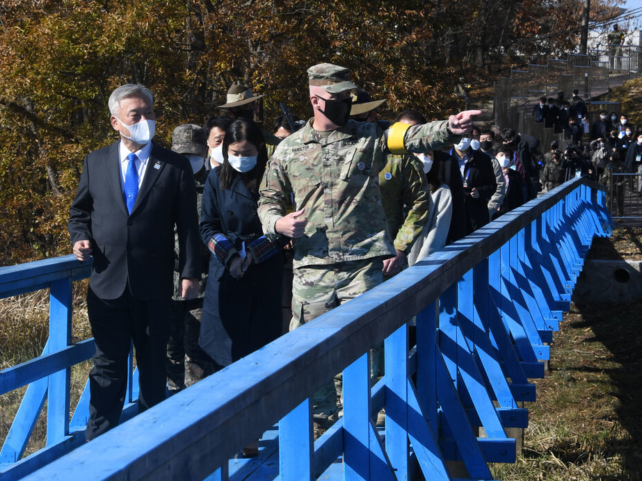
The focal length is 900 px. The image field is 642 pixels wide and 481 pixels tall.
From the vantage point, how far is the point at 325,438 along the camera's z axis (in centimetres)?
231

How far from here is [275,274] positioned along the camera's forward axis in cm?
444

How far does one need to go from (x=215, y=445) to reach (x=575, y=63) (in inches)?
1565

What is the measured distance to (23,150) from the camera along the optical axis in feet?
50.1

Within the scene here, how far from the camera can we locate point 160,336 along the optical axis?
400 centimetres

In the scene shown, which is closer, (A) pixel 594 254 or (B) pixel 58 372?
(B) pixel 58 372

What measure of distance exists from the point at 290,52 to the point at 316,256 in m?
9.49

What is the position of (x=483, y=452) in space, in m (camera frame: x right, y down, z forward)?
(0.81, 1.06, 4.49)

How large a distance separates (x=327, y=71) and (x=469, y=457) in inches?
68.9

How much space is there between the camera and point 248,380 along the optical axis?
5.19 ft

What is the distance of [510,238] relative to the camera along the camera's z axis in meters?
5.64

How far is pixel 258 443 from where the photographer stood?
366cm

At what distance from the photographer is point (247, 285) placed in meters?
4.34

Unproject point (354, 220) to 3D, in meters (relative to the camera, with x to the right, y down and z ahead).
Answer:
(0.14, -0.08, 3.83)

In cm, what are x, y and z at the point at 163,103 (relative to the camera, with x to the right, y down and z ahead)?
(-249, -216, 1420)

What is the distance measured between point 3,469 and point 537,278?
15.4 feet

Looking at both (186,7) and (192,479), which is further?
(186,7)

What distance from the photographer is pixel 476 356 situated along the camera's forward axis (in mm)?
4838

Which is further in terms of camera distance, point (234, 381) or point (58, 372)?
point (58, 372)

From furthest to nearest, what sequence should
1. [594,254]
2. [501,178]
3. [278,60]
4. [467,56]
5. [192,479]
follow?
1. [467,56]
2. [594,254]
3. [278,60]
4. [501,178]
5. [192,479]

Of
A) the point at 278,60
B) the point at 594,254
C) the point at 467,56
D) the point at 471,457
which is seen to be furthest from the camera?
the point at 467,56

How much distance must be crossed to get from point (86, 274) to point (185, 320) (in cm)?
69

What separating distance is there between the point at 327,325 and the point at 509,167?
946 cm
